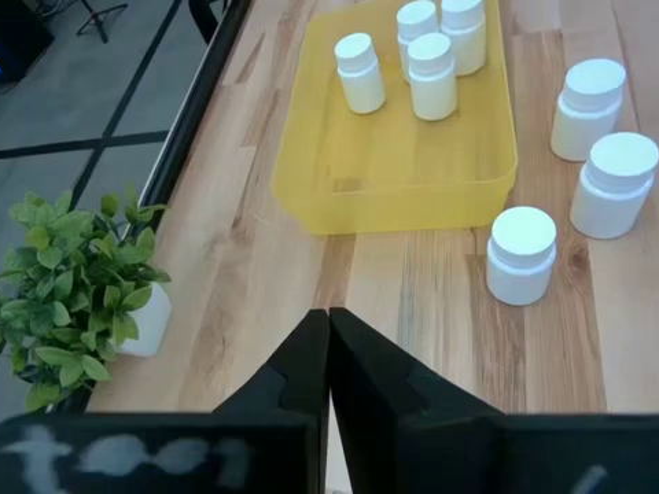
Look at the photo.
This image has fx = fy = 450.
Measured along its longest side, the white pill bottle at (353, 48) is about 0.074 metres.
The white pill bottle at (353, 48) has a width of 0.037 metres.
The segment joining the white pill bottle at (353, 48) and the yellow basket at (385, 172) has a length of 0.120 metres.
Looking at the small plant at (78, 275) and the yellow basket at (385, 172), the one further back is the yellow basket.
